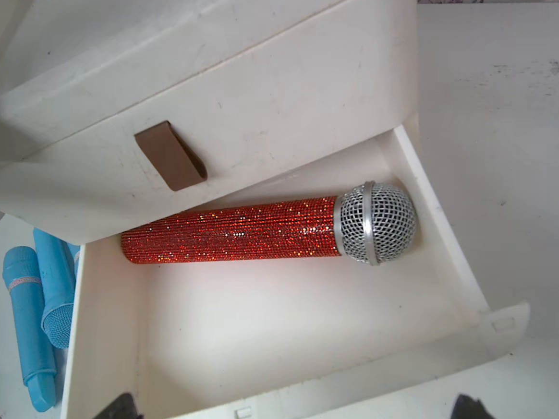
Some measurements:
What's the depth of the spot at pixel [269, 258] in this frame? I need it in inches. 9.4 inches
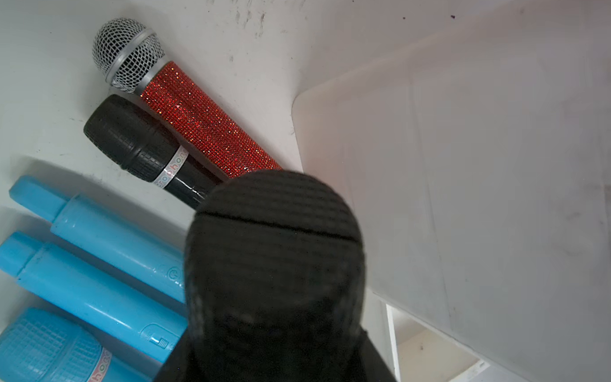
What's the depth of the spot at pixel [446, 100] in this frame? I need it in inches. 6.4 inches
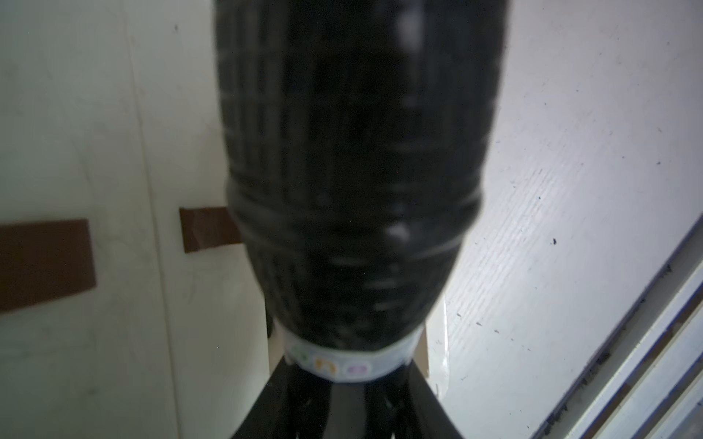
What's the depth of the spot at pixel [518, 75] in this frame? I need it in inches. 8.0 inches
